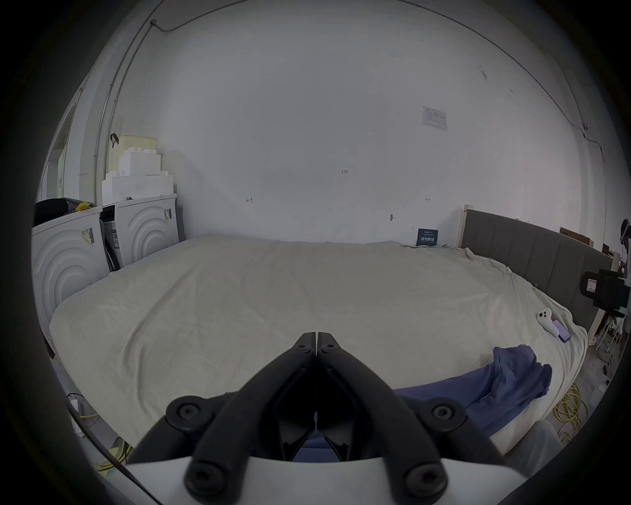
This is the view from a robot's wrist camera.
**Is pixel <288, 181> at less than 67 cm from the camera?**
No

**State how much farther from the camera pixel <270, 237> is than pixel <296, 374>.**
118.9 cm

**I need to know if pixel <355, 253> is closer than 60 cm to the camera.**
No

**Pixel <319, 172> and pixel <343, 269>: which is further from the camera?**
Pixel <319, 172>

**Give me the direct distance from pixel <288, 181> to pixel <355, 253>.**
64.1 cm

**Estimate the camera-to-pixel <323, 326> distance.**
41.4 cm

